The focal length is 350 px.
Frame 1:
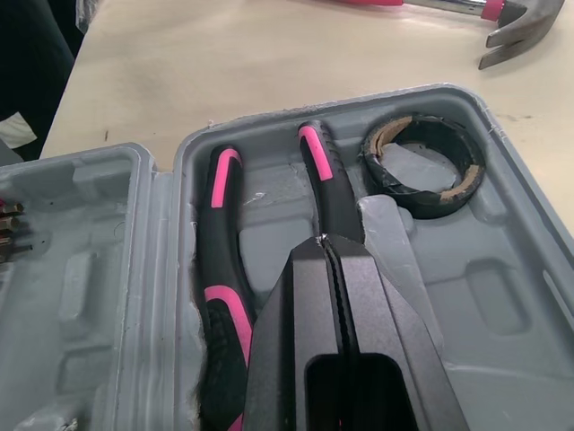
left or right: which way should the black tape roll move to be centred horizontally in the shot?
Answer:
left
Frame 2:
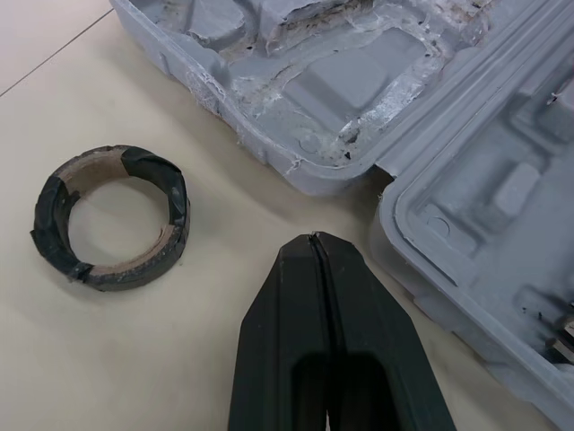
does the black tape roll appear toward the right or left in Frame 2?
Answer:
left
